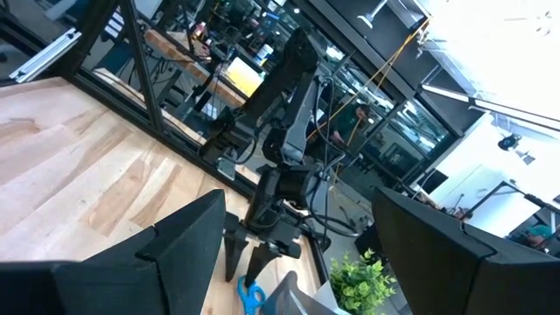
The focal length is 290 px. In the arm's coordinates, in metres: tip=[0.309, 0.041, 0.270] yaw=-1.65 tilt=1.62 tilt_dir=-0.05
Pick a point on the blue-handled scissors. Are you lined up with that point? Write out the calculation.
Blue-handled scissors: pixel (254, 297)
Going straight down, the gripper lands: below the picture
Error right in the picture ≈ 0.152 m
Error up in the picture ≈ 0.285 m
Picture right, in the arm's axes = (cos(yaw), sin(yaw)) = (cos(-1.65), sin(-1.65)) = (-0.079, -0.997)
Picture up, in the arm's axes = (-sin(yaw), cos(yaw)) = (0.997, -0.079)
Move = error right × picture right + error up × picture up = 0.152 × (-0.079, -0.997) + 0.285 × (0.997, -0.079) = (0.272, -0.174) m
Goal = tip + move = (0.309, 0.041) + (0.272, -0.174) = (0.581, -0.133) m
Length of the move = √(0.272² + (-0.174)²) = 0.323 m
Lined up (within 0.02 m)? 0.323 ≥ 0.02, so no
